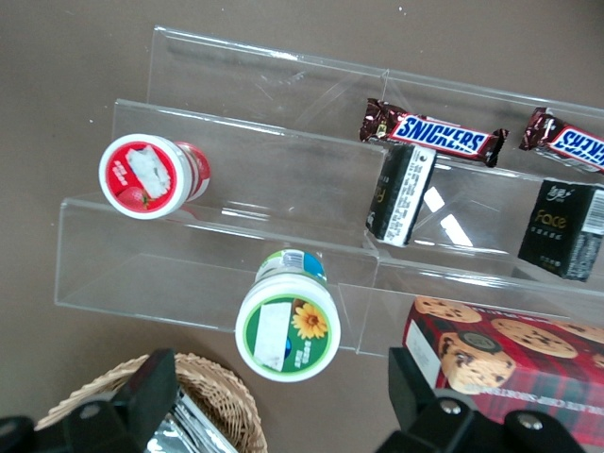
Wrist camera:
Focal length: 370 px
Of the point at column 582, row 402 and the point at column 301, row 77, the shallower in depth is the point at column 582, row 402.
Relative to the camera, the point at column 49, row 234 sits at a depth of 40.6 cm.
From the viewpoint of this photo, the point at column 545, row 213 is 30.1 cm away.
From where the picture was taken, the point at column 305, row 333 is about 18.4 cm away.
